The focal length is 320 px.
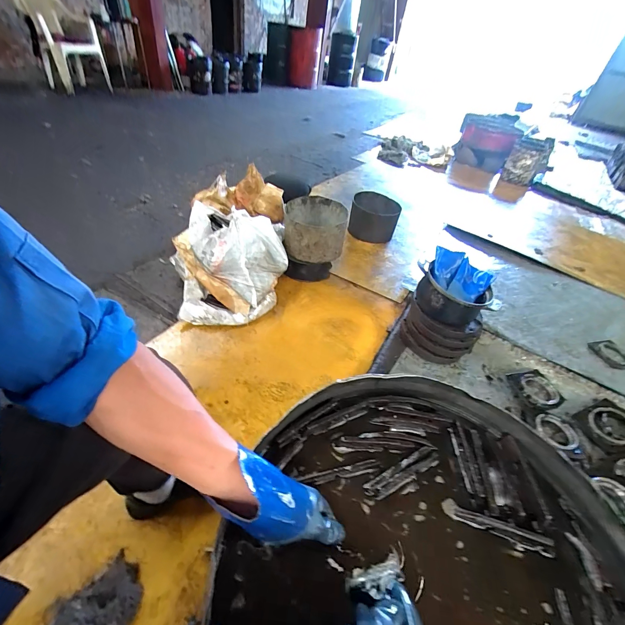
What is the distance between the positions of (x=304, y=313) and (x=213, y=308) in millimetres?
359

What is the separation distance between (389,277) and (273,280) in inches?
22.90

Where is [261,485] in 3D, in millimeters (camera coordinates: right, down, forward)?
(-59, 201, 373)

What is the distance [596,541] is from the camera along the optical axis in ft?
1.57

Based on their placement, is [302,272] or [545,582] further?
[302,272]

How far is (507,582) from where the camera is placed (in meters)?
0.44

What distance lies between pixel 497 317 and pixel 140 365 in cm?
146.0

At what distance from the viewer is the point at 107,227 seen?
1507 mm

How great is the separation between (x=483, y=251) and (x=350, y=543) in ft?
5.97

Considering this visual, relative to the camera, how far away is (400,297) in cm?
144.4

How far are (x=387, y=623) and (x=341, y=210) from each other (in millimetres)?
1274

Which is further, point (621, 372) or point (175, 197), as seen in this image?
point (175, 197)

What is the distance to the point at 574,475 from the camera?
51.3 cm

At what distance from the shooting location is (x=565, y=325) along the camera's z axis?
4.786 ft

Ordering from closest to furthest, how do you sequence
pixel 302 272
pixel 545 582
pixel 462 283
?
pixel 545 582 → pixel 462 283 → pixel 302 272

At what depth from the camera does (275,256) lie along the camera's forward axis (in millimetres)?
1301

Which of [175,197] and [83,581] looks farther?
[175,197]

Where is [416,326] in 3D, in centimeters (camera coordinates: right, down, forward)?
(37.5, 5.2, 115.8)

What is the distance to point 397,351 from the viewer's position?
3.895ft

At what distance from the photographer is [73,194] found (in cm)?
166.9

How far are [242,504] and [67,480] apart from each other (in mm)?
229

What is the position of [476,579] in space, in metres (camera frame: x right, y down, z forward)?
(0.223, 0.364, 0.437)

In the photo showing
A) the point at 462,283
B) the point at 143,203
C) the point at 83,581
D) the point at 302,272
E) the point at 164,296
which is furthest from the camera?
the point at 143,203
